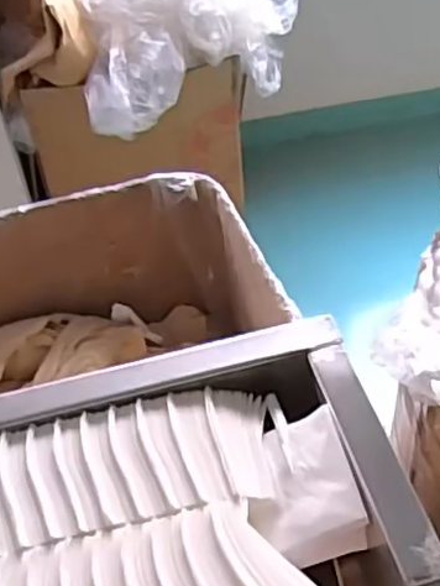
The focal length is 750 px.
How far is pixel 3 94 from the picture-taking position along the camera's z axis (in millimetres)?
1669

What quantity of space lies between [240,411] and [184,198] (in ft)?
1.808

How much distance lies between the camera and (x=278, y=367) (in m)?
0.605

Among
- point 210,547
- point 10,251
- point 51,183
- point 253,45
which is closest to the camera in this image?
point 210,547

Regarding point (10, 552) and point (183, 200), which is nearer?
point (10, 552)

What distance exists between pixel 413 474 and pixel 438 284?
1.126ft

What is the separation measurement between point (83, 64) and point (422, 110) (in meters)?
1.551

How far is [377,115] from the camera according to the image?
2782 mm

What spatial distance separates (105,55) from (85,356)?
2.639 feet

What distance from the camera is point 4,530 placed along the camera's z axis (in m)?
0.518

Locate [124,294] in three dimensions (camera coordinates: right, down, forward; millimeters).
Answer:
(-146, 3, 1164)

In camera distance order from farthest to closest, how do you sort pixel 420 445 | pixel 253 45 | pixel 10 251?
pixel 253 45 > pixel 420 445 > pixel 10 251

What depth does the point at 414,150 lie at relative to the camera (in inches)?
110.99

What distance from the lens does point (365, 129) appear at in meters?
2.809

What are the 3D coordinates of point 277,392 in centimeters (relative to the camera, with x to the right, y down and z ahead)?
(4.6, 8.0, 60.2)

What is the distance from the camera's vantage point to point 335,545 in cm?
53.1

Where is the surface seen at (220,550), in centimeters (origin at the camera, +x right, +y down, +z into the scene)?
(0.1, 17.1, 50.0)

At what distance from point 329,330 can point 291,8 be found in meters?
1.281

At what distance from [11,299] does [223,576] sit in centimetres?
70.5

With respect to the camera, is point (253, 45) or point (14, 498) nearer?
point (14, 498)

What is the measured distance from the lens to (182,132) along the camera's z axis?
1.837 m

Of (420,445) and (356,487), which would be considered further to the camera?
(420,445)

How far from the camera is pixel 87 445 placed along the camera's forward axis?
22.10 inches
